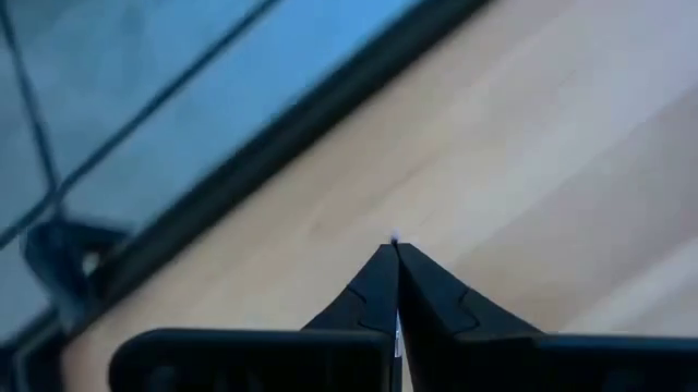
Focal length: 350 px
From where this photo was taken, how far away is the spot at pixel (630, 327) (centimeters)? Answer: 14.2 centimetres
In three-dimensional space, how far apart are the blurred counter @ (545, 163) and the spot at pixel (630, 327) (centimeters)? Answer: 7.7 centimetres
How far apart, point to point, are the spot at pixel (205, 279) and the spot at pixel (55, 225) (centimeters)? Answer: 11.6 centimetres
how much further is the spot at pixel (205, 279) than the blurred counter @ (545, 163) from the cam
I need it in centimeters. Answer: 3.8 centimetres
What's the straight distance from the spot at pixel (214, 245) over to the spot at pixel (520, 240) (centimeters)? Answer: 16.9 centimetres
